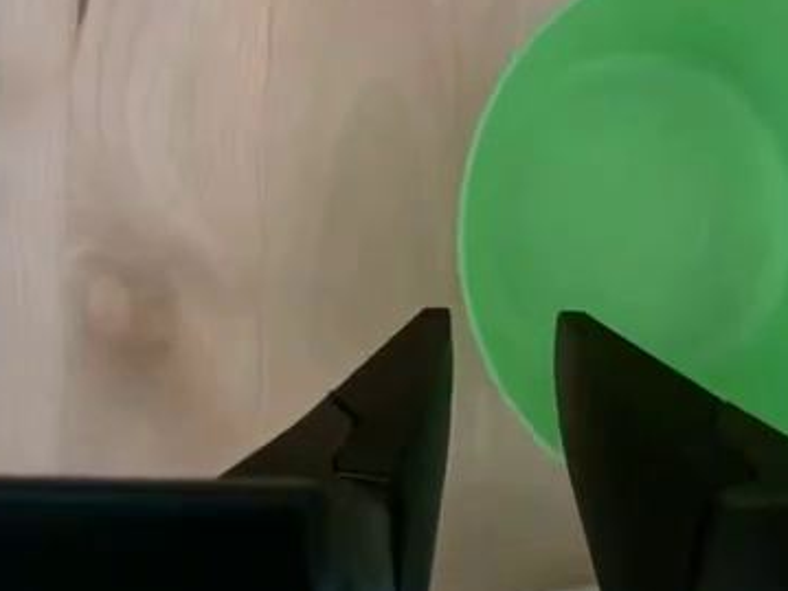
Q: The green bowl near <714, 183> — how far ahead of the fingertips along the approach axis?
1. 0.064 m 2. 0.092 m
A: 2
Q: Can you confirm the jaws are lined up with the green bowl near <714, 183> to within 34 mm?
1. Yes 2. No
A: 2
